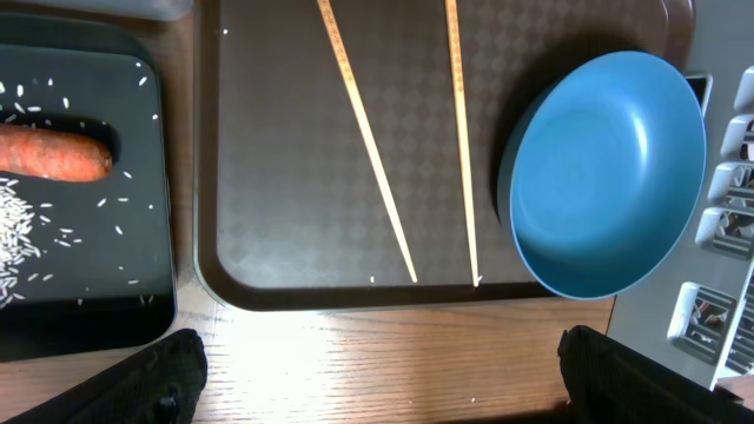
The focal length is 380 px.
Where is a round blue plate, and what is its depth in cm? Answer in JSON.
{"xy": [606, 184], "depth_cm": 36.2}
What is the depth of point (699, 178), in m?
0.332
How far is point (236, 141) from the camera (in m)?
0.260
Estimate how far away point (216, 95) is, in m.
0.250
